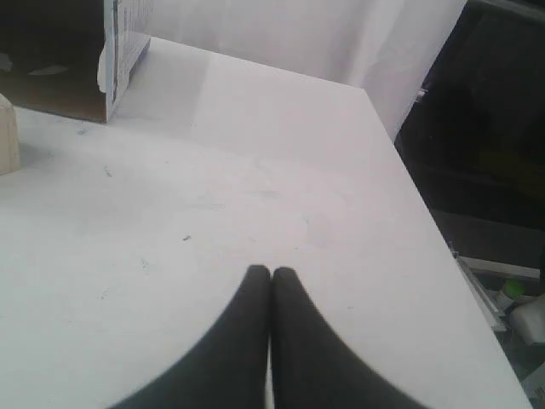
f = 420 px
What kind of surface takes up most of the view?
It is a flat, pale tabletop with a few small dark marks on it.
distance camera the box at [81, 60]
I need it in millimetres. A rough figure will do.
546 millimeters
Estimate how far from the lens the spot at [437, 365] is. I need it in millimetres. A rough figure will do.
318 millimeters
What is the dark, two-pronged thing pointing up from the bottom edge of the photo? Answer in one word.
Gripper
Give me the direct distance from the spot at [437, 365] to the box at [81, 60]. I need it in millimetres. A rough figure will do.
526 millimeters
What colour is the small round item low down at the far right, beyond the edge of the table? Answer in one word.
Green
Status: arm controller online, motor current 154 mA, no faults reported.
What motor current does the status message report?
The reported motor current is 154 mA.
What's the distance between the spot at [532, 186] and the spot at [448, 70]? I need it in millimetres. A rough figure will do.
900 millimeters
